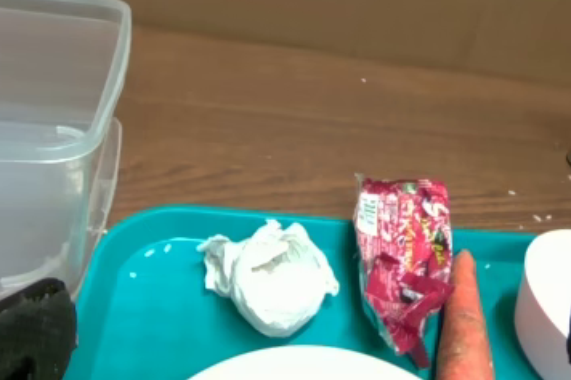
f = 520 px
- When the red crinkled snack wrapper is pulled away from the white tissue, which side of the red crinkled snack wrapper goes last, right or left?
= left
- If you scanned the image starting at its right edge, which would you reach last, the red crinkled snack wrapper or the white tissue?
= the white tissue
